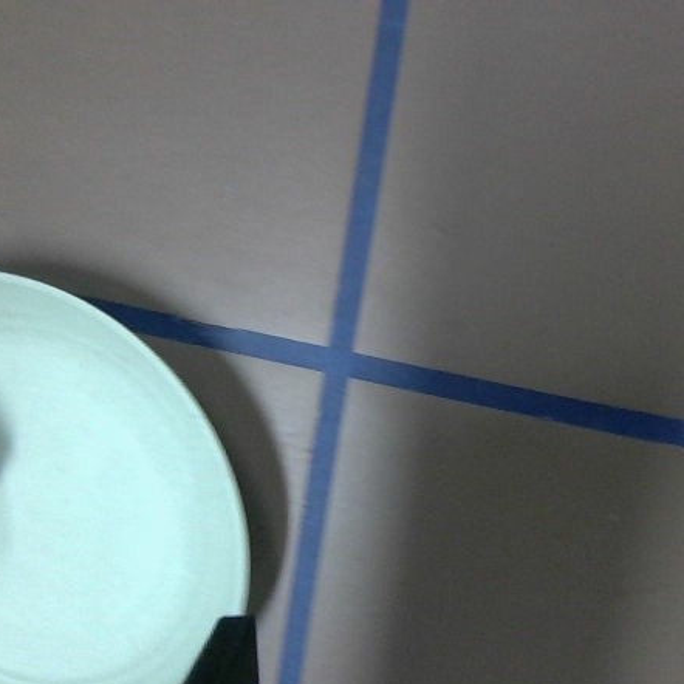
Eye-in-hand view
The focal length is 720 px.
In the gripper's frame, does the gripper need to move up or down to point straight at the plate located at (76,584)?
down
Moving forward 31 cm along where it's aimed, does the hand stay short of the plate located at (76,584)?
nope
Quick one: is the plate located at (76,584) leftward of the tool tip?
yep
